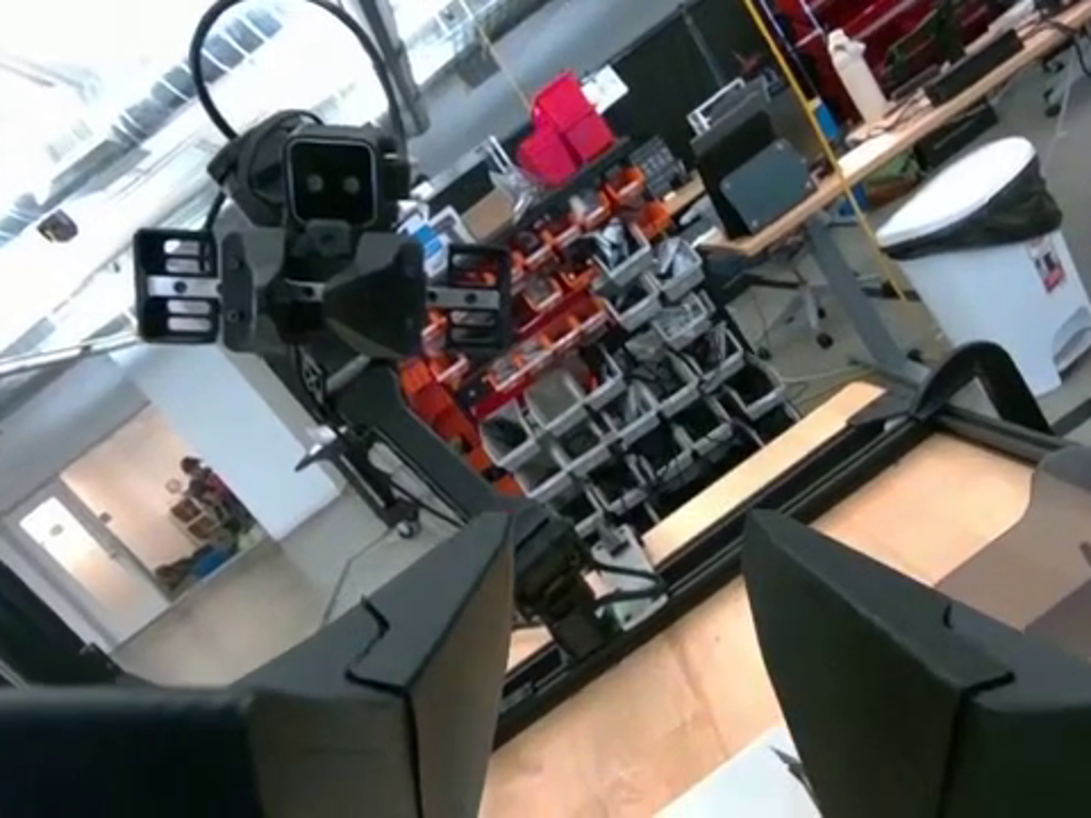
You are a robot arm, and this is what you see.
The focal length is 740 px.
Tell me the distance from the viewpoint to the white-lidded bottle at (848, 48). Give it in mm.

Roughly 2543 mm.

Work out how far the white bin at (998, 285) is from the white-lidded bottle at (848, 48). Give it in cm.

111.2 cm or so.

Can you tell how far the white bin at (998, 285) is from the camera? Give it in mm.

It's about 1956 mm away.

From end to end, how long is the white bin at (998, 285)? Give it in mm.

Roughly 655 mm.

